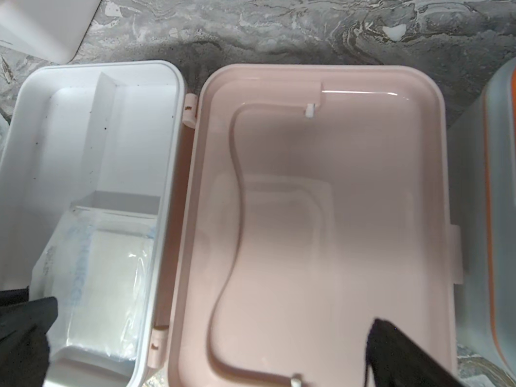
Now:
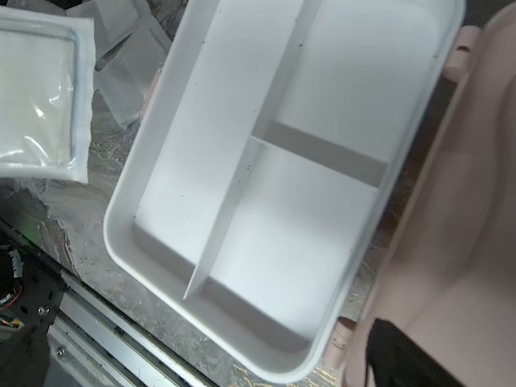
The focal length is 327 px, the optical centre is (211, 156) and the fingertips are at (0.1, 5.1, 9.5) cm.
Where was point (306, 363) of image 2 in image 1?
[132, 374]
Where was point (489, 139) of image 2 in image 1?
[231, 161]
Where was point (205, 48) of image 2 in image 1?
[39, 147]
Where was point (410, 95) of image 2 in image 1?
[167, 145]
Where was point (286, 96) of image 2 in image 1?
[100, 170]
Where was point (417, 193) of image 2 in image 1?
[187, 209]
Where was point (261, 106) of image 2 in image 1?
[76, 181]
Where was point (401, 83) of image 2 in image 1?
[170, 138]
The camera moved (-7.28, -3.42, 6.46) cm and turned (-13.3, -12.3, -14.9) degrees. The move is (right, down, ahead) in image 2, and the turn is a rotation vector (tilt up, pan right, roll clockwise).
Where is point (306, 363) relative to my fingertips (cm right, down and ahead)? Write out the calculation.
In image 1: (132, 374)
Lens distortion: small
Without the rotation = (132, 374) rotated by (13.3, 12.3, 14.9) degrees = (171, 258)
Parallax in x = 171 - 306 = -135 px
Pixels from centre = 171 - 211 = -40 px
Depth = (focal length × move right - pixels from centre × move ahead) / parallax = (327 × (-7.28) - (-40) × 6.46) / (-135) = (-2380.56 - (-258.4)) / (-135) = -2122.16 / (-135) = 15.7 cm
Right of the camera ≈ 4.5 cm
Down from the camera ≈ 9.3 cm
Offset = (right, down, depth) - fingertips = (4.5, 9.3, 15.7) - (0.1, 5.1, 9.5) = (4.4, 4.2, 6.2) cm
Between the fingers? no
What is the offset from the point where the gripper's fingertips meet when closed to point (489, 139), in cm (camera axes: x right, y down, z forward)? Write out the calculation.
In image 1: (231, 161)
Lens distortion: small
Without the rotation = (231, 161) rotated by (13.3, 12.3, 14.9) degrees = (312, 98)
Parallax in x = 312 - 489 = -177 px
Pixels from centre = 312 - 211 = 101 px
Depth = (focal length × move right - pixels from centre × move ahead) / parallax = (327 × (-7.28) - 101 × 6.46) / (-177) = (-2380.56 - 652.46) / (-177) = -3033.02 / (-177) = 17.1 cm
Right of the camera = (x - centre x) × depth / focal length = (489 - 211) × 17.1 / 327 = 14.5 cm
Down from the camera = (y - centre y) × depth / focal length = (139 - 156) × 17.1 / 327 = -0.9 cm
Offset = (right, down, depth) - fingertips = (14.5, -0.9, 17.1) - (0.1, 5.1, 9.5) = (14.4, -6.0, 7.6) cm
Between the fingers? no
